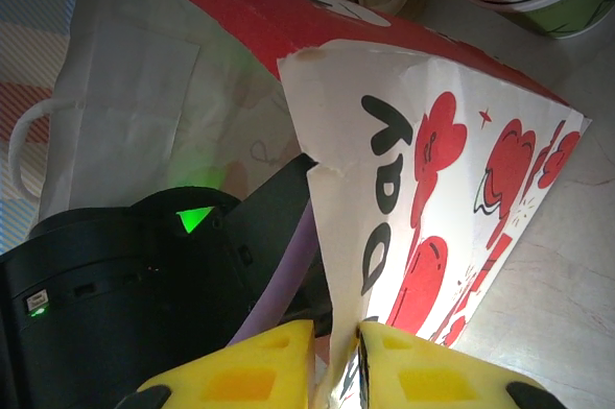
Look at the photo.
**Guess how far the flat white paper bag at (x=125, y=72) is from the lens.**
~165 mm

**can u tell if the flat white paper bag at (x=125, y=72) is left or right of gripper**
left

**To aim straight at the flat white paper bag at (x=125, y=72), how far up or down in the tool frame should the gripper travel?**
up by 42 mm

